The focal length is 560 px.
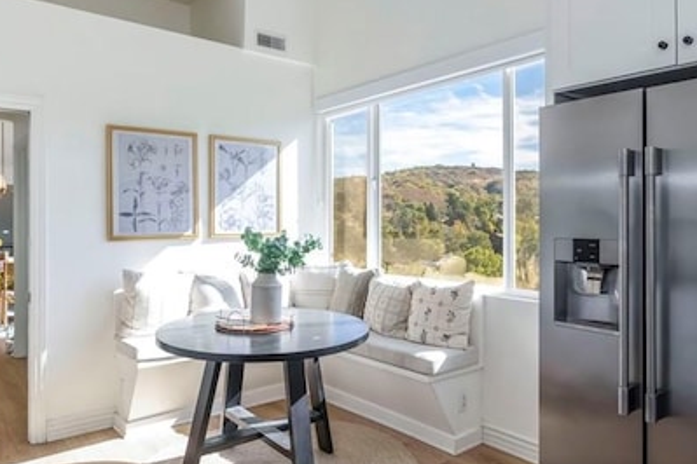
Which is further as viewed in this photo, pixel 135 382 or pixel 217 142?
pixel 217 142

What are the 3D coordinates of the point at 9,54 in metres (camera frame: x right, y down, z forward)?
(-2.00, -1.05, 3.34)

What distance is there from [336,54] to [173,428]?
2.96 meters

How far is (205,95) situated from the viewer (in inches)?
163

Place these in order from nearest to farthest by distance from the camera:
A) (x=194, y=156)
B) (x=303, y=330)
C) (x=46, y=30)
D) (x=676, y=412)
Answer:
(x=676, y=412)
(x=303, y=330)
(x=46, y=30)
(x=194, y=156)

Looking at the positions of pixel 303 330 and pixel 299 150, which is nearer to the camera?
pixel 303 330

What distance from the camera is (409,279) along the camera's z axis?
12.5 ft

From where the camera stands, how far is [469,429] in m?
3.26

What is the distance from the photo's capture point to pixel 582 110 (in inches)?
80.7

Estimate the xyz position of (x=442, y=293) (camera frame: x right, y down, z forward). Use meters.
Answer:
(0.58, 0.38, 3.41)

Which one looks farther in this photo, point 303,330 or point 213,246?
point 213,246

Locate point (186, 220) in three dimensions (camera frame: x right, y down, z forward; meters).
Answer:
(-1.17, -0.09, 4.08)

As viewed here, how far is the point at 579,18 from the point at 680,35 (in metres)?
0.41

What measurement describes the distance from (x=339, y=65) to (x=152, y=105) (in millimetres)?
1457

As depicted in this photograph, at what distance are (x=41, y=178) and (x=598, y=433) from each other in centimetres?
329

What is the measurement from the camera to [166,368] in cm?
356

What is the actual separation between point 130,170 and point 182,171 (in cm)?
37

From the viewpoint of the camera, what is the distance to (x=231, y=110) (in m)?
4.27

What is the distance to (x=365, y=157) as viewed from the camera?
4.38 m

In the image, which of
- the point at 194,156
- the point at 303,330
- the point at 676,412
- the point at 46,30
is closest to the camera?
the point at 676,412

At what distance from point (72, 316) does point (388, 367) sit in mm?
2007

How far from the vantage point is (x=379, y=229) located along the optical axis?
4274 millimetres

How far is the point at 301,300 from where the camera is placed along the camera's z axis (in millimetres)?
4294
